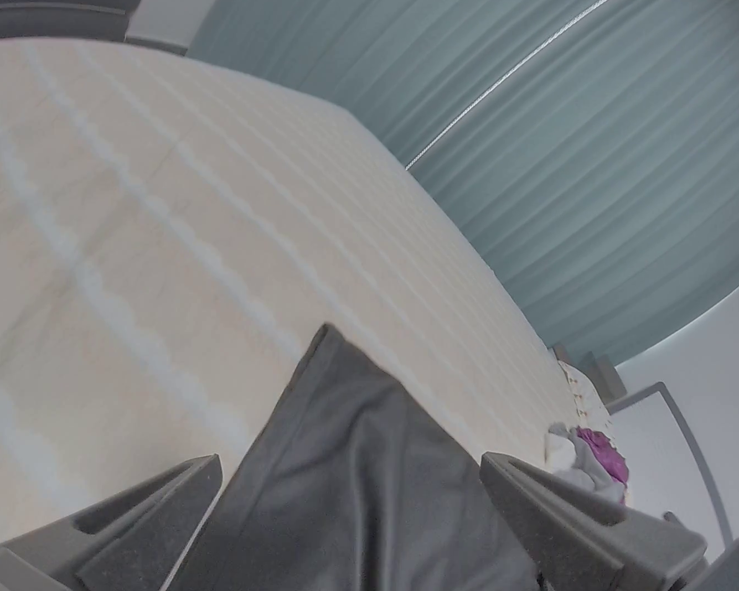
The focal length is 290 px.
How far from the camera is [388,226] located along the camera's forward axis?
0.504m

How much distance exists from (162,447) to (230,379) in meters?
0.054

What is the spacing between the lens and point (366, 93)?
1.272 metres

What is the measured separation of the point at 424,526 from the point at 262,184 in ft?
1.166

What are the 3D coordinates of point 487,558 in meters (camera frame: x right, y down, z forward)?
(0.117, 0.244, 0.194)

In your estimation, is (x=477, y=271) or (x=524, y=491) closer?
(x=524, y=491)

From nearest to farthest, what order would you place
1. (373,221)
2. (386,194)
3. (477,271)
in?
(373,221) → (386,194) → (477,271)

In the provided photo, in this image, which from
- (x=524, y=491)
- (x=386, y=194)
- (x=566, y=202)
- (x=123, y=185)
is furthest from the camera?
(x=566, y=202)

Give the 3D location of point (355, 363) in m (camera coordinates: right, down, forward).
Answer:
(-0.011, 0.053, 0.220)

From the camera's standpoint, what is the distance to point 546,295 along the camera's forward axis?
1.429 metres

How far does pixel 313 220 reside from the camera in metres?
0.324

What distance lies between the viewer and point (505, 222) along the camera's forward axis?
1.353m

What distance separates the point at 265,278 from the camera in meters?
0.216

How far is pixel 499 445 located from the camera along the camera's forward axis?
0.339 metres

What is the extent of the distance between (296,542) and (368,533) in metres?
0.048

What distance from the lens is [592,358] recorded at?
149.1cm

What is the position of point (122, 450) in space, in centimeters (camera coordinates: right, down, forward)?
(-10.9, 6.6, 8.8)

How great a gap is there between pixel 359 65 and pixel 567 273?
1.483 meters

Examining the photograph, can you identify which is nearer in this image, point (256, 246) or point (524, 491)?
point (524, 491)

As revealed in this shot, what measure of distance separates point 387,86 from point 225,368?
1525 millimetres

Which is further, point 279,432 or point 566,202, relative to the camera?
point 566,202

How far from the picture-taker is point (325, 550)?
0.120 meters

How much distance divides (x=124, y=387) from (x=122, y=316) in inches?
1.55
